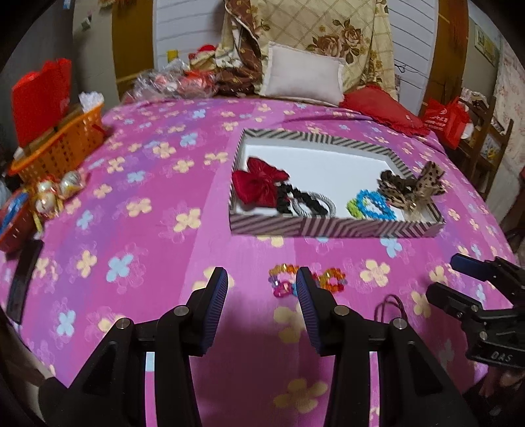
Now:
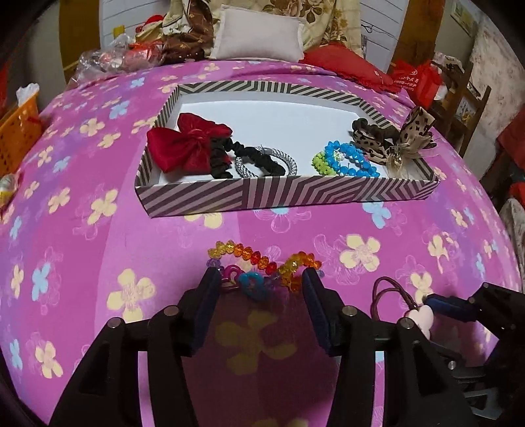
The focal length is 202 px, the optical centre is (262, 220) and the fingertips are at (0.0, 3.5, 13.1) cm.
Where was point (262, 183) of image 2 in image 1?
[314, 221]
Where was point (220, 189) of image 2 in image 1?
[286, 221]
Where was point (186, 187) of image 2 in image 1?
[264, 218]
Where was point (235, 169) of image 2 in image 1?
[292, 206]
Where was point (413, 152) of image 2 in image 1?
[427, 198]
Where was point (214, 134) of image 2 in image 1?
[277, 178]
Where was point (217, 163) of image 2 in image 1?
[282, 202]
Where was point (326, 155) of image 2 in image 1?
[357, 201]
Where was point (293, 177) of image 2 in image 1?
[334, 218]
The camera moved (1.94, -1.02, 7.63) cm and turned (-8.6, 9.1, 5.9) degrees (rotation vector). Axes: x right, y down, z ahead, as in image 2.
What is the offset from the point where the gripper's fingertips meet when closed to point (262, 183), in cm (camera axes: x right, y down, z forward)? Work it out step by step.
Same point in image 1: (314, 221)
Lens distortion: too large to triangulate
Depth ~ 13.7 cm
Right of the camera = (x - centre x) * depth / focal length = (262 - 262) * 13.7 / 202 = 0.0 cm
Down from the camera = (y - centre y) * depth / focal length = (183 - 220) * 13.7 / 202 = -2.5 cm
Offset = (right, down, depth) - fingertips = (0.0, -2.5, 13.7) - (0.0, 3.5, 13.1) = (0.0, -6.0, 0.6) cm
If I closed now, would that point be between the fingertips? no
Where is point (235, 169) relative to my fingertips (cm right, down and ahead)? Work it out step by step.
Same point in image 1: (292, 206)
Lens distortion: small
Corrected for the turn = (292, 206) rotated by (8.6, -9.1, -5.9) degrees = (257, 174)
Disparity in x = 257 - 235 = 22 px
Pixels from centre = 257 - 262 = -5 px
Depth = (focal length * move right - pixels from centre * move ahead) / disparity = (202 * 1.94 - (-5) * 7.63) / 22 = (391.88 - (-38.15)) / 22 = 430.03 / 22 = 19.5 cm
Right of the camera ~ -2.7 cm
Down from the camera ~ -5.1 cm
Offset = (right, down, depth) - fingertips = (-2.7, -5.1, 19.5) - (0.0, 3.5, 13.1) = (-2.7, -8.6, 6.4) cm
If I closed now, would that point be between the fingertips? no
